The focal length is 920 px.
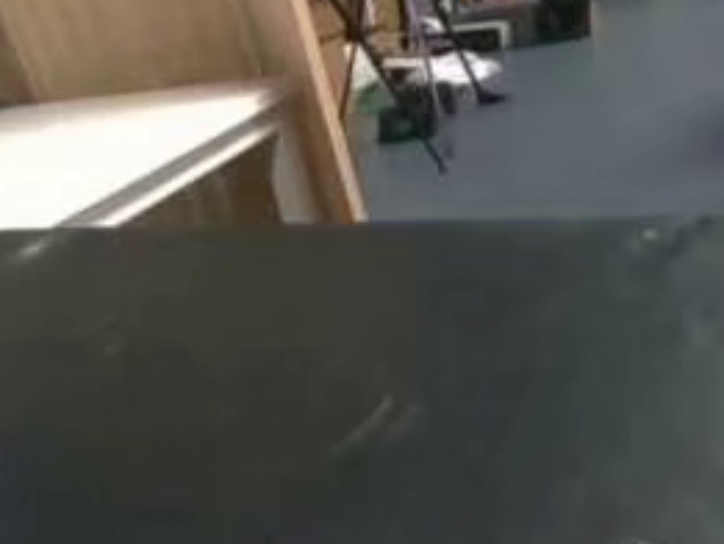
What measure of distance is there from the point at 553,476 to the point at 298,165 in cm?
109.9

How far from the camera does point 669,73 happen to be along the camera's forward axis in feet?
13.109

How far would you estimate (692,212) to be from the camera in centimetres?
261.6

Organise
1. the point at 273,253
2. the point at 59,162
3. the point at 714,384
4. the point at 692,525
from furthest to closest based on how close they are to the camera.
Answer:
the point at 59,162 → the point at 273,253 → the point at 714,384 → the point at 692,525

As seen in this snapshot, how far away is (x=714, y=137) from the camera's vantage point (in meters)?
3.139

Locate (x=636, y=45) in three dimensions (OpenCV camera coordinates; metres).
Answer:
(1.364, -1.112, 4.537)

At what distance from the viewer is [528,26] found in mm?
5229

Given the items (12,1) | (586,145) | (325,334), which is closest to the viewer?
(325,334)

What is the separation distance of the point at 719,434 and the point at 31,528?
0.317 metres

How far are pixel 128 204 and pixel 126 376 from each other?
1.870 feet

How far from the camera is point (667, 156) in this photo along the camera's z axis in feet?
10.098

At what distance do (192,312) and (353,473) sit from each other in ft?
0.814

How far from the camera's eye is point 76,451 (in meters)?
0.490

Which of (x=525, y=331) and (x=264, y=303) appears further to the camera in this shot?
(x=264, y=303)

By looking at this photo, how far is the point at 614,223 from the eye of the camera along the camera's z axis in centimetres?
59.7

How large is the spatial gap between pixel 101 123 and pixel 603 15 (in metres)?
4.592

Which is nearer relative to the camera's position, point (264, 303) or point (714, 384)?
point (714, 384)

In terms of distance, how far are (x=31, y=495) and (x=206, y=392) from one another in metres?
0.106

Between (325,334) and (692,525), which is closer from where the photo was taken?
(692,525)

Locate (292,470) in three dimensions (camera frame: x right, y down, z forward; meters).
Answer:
(-0.032, 0.093, 0.423)

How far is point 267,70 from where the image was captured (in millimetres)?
1615

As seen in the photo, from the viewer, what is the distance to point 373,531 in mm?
368

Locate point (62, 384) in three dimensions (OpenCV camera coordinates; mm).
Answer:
(-184, 70, 571)
